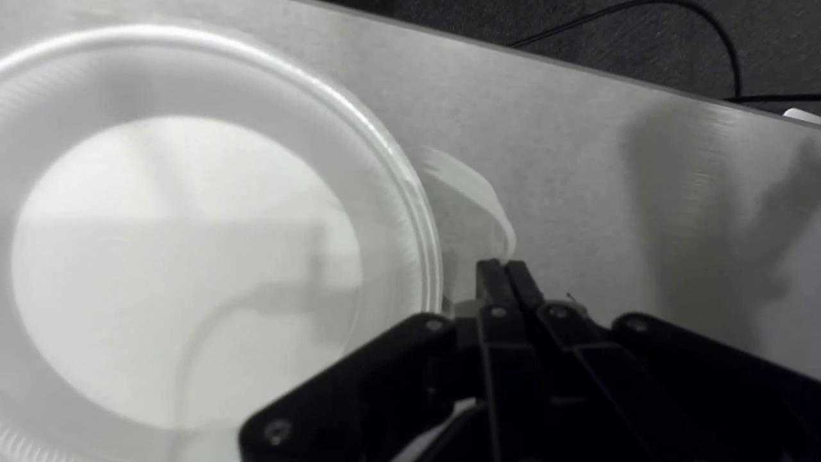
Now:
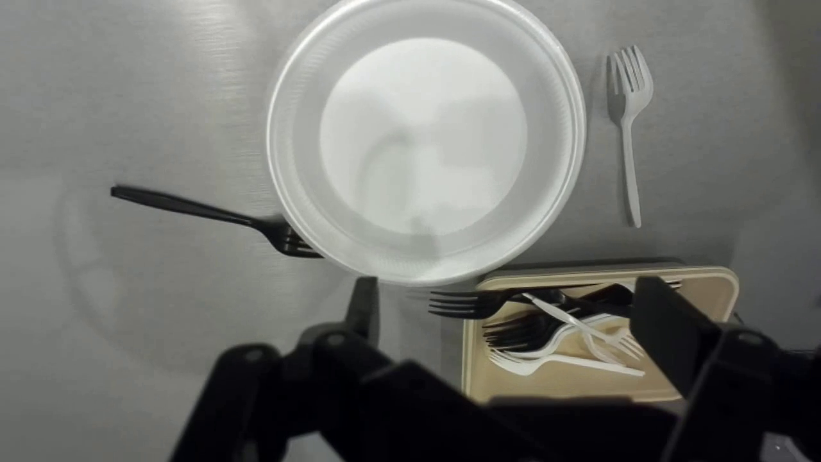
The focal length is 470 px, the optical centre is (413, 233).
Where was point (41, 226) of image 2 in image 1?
out of view
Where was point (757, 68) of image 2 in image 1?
[628, 260]
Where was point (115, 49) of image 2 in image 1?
out of view
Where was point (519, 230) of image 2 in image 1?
hidden
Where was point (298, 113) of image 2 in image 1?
out of view
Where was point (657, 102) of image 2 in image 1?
hidden
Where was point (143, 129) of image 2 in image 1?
out of view
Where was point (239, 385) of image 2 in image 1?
on the gripper
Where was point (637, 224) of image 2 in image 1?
hidden
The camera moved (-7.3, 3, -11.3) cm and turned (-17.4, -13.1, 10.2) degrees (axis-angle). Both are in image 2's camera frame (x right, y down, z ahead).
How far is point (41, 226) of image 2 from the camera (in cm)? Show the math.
Same point in image 1: out of view, so can't triangulate
Estimated depth ≈ 37.1 cm
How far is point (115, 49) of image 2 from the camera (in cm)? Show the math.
Same point in image 1: out of view, so can't triangulate
Estimated depth ≈ 30.7 cm
